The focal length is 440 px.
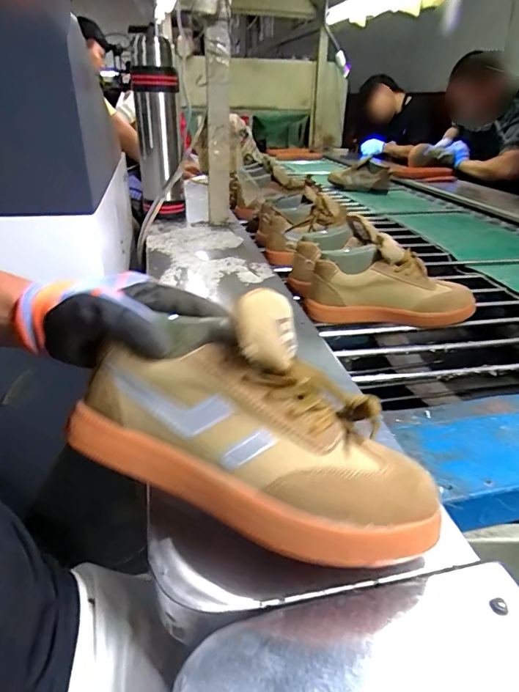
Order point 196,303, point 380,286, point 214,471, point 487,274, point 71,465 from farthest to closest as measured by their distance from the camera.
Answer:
point 487,274
point 71,465
point 380,286
point 196,303
point 214,471

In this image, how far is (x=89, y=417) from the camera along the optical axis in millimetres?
332

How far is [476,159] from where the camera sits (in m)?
1.95

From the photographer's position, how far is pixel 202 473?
301mm

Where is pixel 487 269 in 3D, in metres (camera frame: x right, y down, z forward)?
(0.527, -0.178, 1.022)

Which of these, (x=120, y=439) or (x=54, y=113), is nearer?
(x=120, y=439)

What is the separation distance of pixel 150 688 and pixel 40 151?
0.62 m

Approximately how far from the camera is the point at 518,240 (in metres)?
1.22

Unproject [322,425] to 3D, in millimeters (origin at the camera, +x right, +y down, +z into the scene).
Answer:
(44, 55, 307)

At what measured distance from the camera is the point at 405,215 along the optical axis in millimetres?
1500

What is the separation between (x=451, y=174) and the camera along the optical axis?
194.9 centimetres

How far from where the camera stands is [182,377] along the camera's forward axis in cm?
30.8

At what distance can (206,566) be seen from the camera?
325 millimetres

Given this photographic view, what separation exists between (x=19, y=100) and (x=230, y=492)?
0.58 meters

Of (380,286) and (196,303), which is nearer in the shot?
(196,303)

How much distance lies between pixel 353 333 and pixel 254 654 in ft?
1.82

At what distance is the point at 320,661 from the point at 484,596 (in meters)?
0.12

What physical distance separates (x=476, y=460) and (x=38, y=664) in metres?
0.39

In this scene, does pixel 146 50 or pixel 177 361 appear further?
pixel 146 50

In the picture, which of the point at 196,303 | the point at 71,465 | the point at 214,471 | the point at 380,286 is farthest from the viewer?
the point at 71,465

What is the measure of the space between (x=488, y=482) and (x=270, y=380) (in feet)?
0.79

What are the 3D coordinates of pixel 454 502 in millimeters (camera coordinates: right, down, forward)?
(170, 136, 384)

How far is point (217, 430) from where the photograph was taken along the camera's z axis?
0.30 m
